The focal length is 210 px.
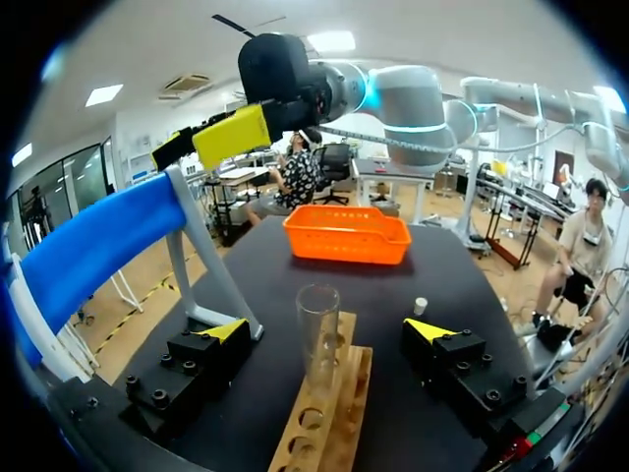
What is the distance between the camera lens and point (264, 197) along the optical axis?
1.922 m

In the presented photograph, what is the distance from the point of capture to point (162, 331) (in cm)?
28.5

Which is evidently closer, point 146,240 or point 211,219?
point 146,240

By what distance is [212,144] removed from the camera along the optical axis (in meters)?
0.090

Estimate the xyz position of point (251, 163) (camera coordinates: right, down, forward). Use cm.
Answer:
(-191.5, -214.2, 489.7)

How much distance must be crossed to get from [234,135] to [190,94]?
17.149ft

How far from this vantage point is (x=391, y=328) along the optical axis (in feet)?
1.030

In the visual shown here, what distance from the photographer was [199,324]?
12.37 inches

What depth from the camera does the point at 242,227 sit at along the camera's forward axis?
98.16 inches

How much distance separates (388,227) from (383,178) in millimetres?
1204

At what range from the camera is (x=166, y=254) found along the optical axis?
2045 mm

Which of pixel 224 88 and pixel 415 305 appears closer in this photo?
pixel 415 305

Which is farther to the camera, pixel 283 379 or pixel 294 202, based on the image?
pixel 294 202

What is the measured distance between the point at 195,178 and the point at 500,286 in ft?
12.890

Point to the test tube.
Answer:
(316, 335)

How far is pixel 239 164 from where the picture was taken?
4835mm

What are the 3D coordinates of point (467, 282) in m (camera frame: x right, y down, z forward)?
(0.329, 0.085, 0.396)

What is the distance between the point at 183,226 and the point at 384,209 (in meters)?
2.222
